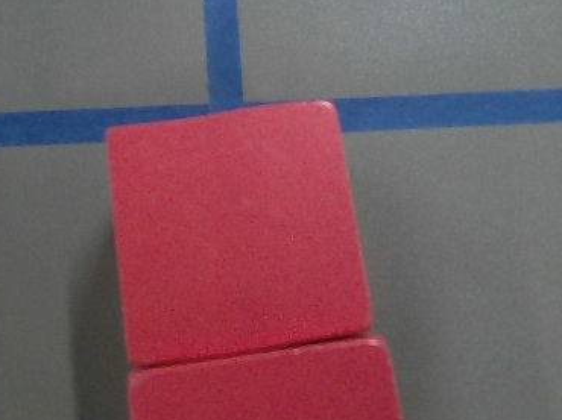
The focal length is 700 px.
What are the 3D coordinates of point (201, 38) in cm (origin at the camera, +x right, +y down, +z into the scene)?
(-2.3, -5.0, 20.2)

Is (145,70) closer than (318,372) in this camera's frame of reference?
No

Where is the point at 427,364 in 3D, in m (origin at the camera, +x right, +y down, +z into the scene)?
(0.039, 0.041, 0.196)

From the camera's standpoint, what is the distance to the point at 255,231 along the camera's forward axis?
0.147 m

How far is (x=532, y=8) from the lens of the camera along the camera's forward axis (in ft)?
0.689

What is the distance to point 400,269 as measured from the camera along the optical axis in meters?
0.199

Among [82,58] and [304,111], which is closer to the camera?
[304,111]

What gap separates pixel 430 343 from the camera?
0.197 metres

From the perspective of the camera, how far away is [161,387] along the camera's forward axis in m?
0.140

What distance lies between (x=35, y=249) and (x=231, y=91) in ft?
0.234

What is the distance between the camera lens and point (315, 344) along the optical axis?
5.65 inches

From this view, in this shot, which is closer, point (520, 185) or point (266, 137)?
point (266, 137)

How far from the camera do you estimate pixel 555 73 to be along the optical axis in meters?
0.208

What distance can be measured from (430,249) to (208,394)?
85mm

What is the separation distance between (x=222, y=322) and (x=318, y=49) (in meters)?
0.095

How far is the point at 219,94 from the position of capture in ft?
0.658

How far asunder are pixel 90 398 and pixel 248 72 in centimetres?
10.1

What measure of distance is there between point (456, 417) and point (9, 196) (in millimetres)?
136

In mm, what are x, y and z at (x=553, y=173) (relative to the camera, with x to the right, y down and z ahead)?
(77, -11, 205)

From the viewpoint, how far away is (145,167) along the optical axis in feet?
0.484

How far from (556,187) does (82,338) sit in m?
0.138
